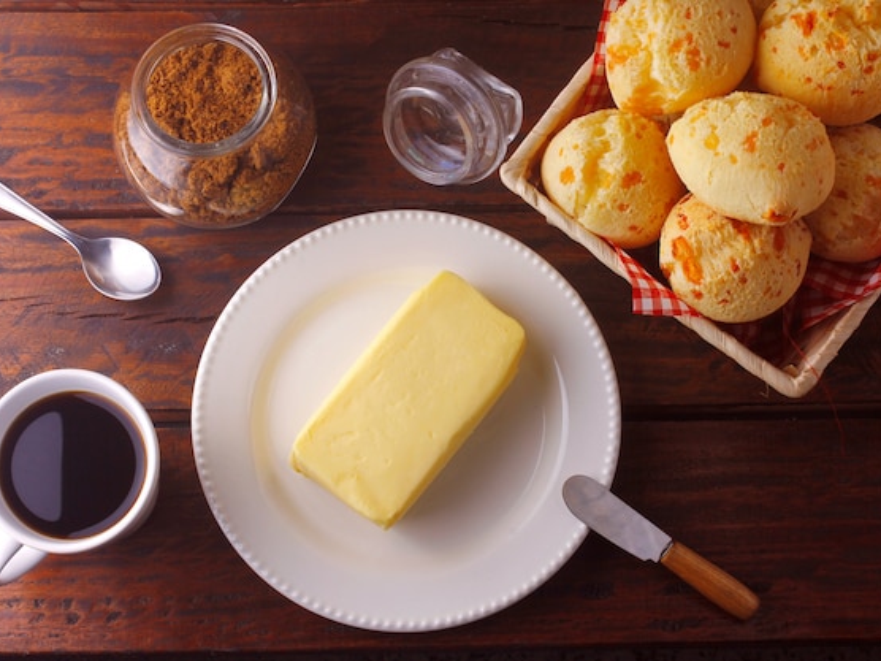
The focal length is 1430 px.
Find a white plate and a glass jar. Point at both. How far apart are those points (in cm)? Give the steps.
White plate: at (471, 493), depth ≈ 67.6 cm
Glass jar: at (214, 127), depth ≈ 64.5 cm
Offset across the image ≈ 20.5 cm
Depth offset = 67.6 − 64.5 = 3.1 cm
Total distance = √(offset across the image² + depth offset²) = √(20.5² + 3.1²) = 20.7 cm
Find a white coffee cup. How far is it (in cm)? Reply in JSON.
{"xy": [62, 469], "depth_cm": 64.8}
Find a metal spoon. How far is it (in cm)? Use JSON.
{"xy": [95, 254], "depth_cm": 69.0}
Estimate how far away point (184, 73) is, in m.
0.649
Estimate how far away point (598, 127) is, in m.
0.632
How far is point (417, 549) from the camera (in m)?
0.670
